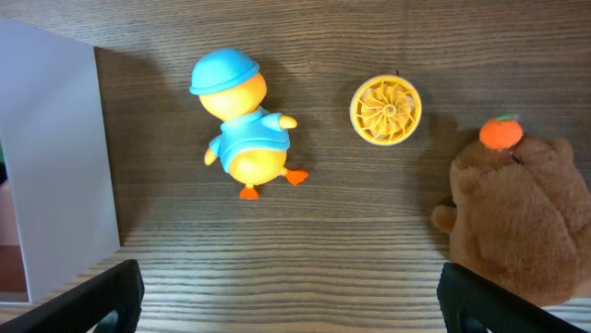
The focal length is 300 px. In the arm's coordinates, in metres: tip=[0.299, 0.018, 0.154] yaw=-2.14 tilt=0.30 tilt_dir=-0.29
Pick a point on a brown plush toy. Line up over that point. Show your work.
Brown plush toy: at (515, 226)
Where the gripper would land: (309, 178)
Error right in the picture ~ 0.126 m
Error up in the picture ~ -0.011 m
Picture right, in the arm's axes = (cos(yaw), sin(yaw)) = (cos(-2.14), sin(-2.14)) = (-0.539, -0.842)
Picture up, in the arm's axes = (-sin(yaw), cos(yaw)) = (0.842, -0.539)
Move = error right * picture right + error up * picture up = 0.126 * (-0.539, -0.842) + (-0.011) * (0.842, -0.539) = (-0.077, -0.100) m
New position = tip + move = (0.299, 0.018) + (-0.077, -0.100) = (0.222, -0.082) m
Distance to move = sqrt((-0.077)**2 + (-0.100)**2) = 0.126 m
Already lined up (within 0.02 m)? 0.126 >= 0.02, so no
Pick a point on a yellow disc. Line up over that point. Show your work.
Yellow disc: at (386, 107)
Where the gripper would land: (309, 178)
Error right in the picture ~ 0.056 m
Error up in the picture ~ 0.059 m
Picture right, in the arm's axes = (cos(yaw), sin(yaw)) = (cos(-2.14), sin(-2.14)) = (-0.539, -0.842)
Picture up, in the arm's axes = (-sin(yaw), cos(yaw)) = (0.842, -0.539)
Move = error right * picture right + error up * picture up = 0.056 * (-0.539, -0.842) + 0.059 * (0.842, -0.539) = (0.019, -0.079) m
New position = tip + move = (0.299, 0.018) + (0.019, -0.079) = (0.318, -0.061) m
Distance to move = sqrt(0.019**2 + (-0.079)**2) = 0.081 m
Already lined up (within 0.02 m)? 0.081 >= 0.02, so no
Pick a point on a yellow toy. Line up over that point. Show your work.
Yellow toy: at (251, 144)
Where the gripper would land: (309, 178)
Error right in the picture ~ -0.039 m
Error up in the picture ~ 0.032 m
Picture right, in the arm's axes = (cos(yaw), sin(yaw)) = (cos(-2.14), sin(-2.14)) = (-0.539, -0.842)
Picture up, in the arm's axes = (-sin(yaw), cos(yaw)) = (0.842, -0.539)
Move = error right * picture right + error up * picture up = -0.039 * (-0.539, -0.842) + 0.032 * (0.842, -0.539) = (0.048, 0.016) m
New position = tip + move = (0.299, 0.018) + (0.048, 0.016) = (0.347, 0.034) m
Distance to move = sqrt(0.048**2 + 0.016**2) = 0.051 m
Already lined up (within 0.02 m)? 0.051 >= 0.02, so no
